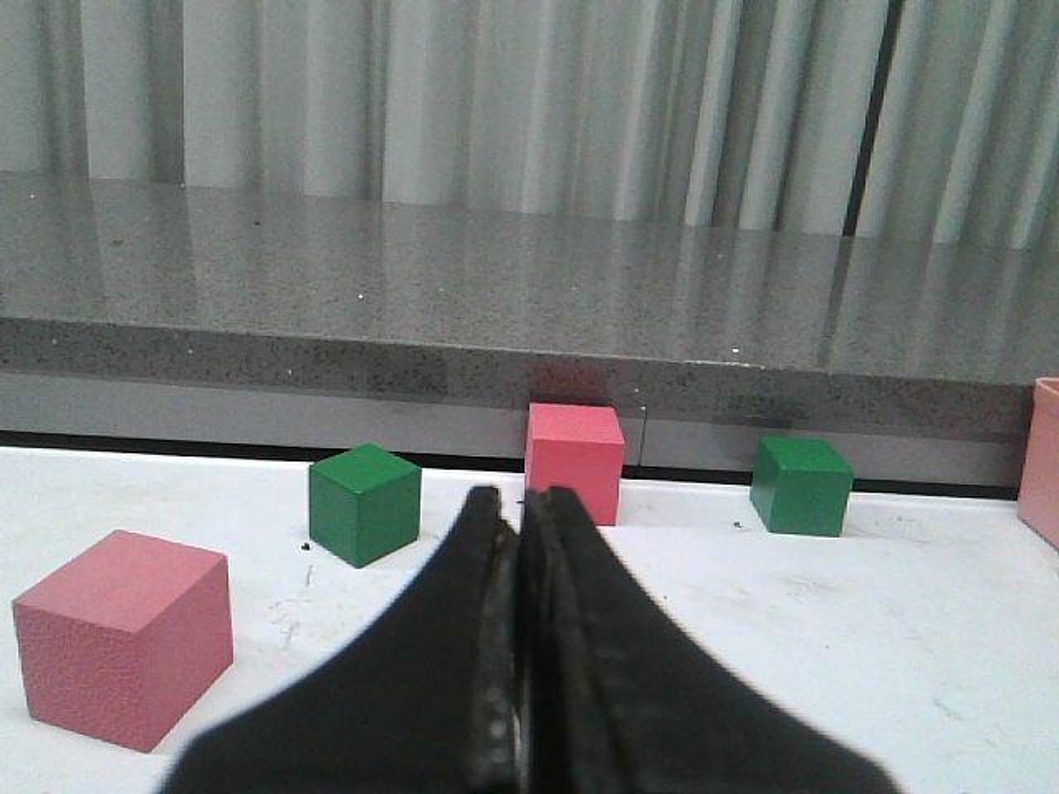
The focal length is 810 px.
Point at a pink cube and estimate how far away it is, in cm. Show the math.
Position in the image: (123, 632)
Endpoints: (14, 612), (228, 663)
Size in pixels = √((228 − 14)² + (663 − 612)²) = 220 px
Actual size ≈ 9.4 cm
Distance from the camera = focal length × actual size ÷ size in pixels = 810 × 9.4 ÷ 220 = 34.6 cm
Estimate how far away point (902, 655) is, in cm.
43.2
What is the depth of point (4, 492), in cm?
52.2
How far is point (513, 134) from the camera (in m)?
1.143
